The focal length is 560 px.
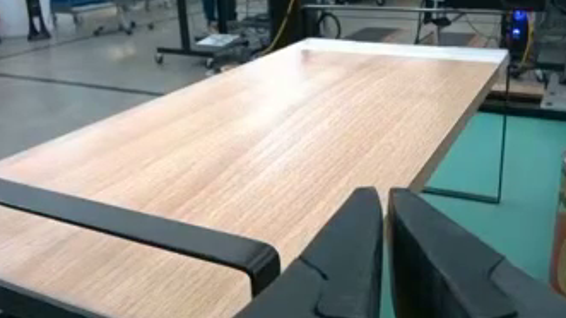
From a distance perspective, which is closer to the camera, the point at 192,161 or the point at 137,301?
the point at 137,301

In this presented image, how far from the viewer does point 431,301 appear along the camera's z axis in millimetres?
73

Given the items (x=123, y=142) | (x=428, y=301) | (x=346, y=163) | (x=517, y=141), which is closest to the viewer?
(x=428, y=301)

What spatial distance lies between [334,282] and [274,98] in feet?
0.983

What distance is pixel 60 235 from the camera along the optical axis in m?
0.215

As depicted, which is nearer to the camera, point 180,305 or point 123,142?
point 180,305

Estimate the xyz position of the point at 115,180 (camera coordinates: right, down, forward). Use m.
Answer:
(-0.074, 0.009, 0.255)

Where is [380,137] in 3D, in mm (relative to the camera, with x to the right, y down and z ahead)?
(51, -11, 286)

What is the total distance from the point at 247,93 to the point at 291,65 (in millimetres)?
79

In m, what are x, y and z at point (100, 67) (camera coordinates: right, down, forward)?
(-1.429, -0.728, 4.460)

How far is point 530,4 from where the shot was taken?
552 mm

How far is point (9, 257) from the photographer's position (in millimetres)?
202

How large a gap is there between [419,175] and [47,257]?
0.497 feet

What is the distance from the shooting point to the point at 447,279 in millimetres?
68

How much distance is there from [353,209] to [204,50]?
4.565m

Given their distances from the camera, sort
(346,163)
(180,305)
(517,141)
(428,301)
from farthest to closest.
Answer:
(517,141), (346,163), (180,305), (428,301)

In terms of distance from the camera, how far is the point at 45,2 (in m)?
5.370

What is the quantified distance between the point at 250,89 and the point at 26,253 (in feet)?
0.679

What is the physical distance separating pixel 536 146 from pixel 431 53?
245 mm

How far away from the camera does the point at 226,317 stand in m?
0.164

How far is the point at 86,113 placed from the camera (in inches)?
136.99

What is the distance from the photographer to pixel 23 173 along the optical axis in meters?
0.263

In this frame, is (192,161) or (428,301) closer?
(428,301)
